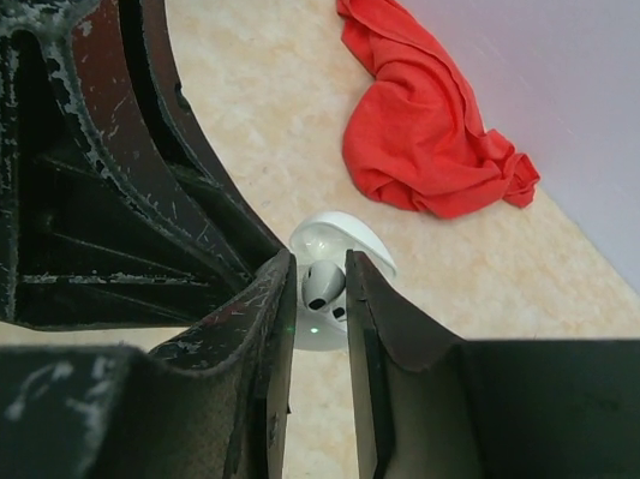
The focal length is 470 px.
How far is the white earbud at (323, 286) from where the fingertips are? (in cm)
1.0 cm

